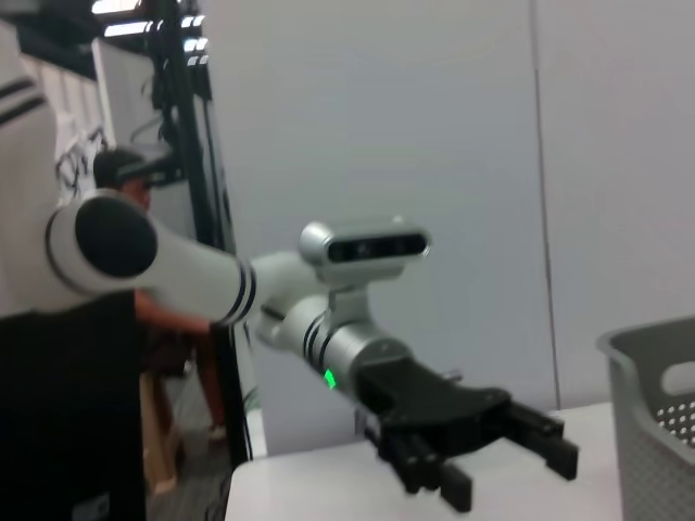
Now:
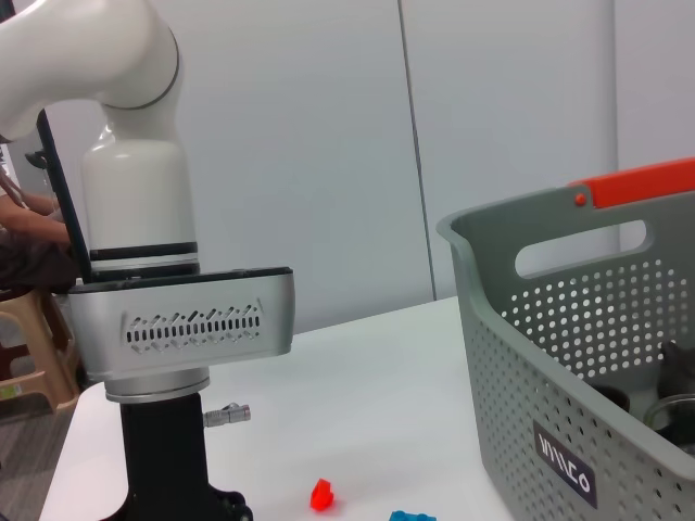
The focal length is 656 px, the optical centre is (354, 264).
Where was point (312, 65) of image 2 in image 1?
[455, 189]
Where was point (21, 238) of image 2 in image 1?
[142, 323]
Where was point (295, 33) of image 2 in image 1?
[443, 162]
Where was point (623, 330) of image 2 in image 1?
out of view
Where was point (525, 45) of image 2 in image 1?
[652, 176]
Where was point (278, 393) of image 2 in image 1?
hidden
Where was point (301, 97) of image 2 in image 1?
[444, 215]
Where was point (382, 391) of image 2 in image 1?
[518, 493]
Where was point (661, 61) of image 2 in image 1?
out of view
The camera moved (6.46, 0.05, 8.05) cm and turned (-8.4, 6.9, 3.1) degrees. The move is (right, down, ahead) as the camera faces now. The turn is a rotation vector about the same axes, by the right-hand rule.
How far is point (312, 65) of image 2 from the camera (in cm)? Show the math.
Match in image 1: (455, 189)
Lens distortion: small
Without the rotation = (455, 189) rotated by (8.4, -6.9, -3.1) degrees = (370, 87)
Disparity in x = 370 - 312 = 58 px
Pixels from centre = 370 - 354 = 16 px
Depth = (focal length · move right - pixels from centre · move ahead) / disparity = (656 · 6.46 - 16 · 8.05) / 58 = (4237.76 - 128.8) / 58 = 4108.96 / 58 = 70.8 cm
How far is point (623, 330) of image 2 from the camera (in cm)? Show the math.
Match in image 1: out of view, so can't triangulate
Depth ≈ 53.3 cm
